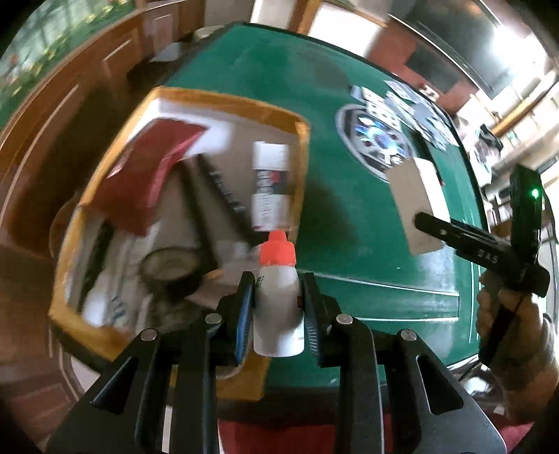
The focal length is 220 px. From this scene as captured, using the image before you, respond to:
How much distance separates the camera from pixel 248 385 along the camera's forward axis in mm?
145

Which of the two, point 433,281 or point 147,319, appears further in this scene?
point 433,281

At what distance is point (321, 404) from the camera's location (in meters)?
0.183

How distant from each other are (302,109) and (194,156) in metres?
0.202

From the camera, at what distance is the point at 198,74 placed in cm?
30.2

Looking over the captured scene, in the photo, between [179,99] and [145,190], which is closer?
[145,190]

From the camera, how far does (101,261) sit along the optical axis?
166 millimetres

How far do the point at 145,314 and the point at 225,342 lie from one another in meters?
0.127

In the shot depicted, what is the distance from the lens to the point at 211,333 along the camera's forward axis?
0.069 m

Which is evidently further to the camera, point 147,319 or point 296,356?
point 296,356

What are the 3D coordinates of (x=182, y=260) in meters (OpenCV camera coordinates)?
(-0.086, 0.028, 0.180)

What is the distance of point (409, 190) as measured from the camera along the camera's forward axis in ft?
0.650

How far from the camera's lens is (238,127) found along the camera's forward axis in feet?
0.882

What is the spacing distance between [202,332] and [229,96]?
0.268 metres

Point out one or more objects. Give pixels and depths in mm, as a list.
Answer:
- white tube-like carton [270,184]: 213 mm
- yellow-rimmed cardboard box [181,94]: 229 mm
- orange cap [277,253]: 119 mm
- red packet [146,174]: 189 mm

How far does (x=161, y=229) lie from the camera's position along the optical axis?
19.2 centimetres

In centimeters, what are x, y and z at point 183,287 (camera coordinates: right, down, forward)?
(-8.0, 5.0, 16.6)

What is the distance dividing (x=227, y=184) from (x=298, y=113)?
0.593 ft
